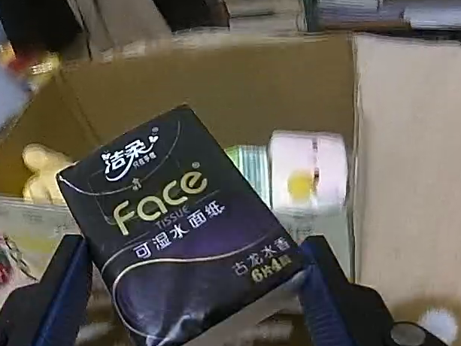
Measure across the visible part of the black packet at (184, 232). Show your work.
Actual span ≈ 4.5 cm
Endpoints: (104, 279), (255, 192)
Span in pixels = sqrt((255 - 104)^2 + (279 - 192)^2) = 174 px
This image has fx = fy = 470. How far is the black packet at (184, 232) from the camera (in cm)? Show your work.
Distance from the camera = focal length * actual span / span in pixels = 470 * 4.5 / 174 = 12.2 cm
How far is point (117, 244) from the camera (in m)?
0.115
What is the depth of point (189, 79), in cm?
35.2
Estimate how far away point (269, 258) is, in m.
0.109
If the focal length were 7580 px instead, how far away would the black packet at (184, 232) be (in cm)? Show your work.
Distance from the camera = focal length * actual span / span in pixels = 7580 * 4.5 / 174 = 196.0 cm
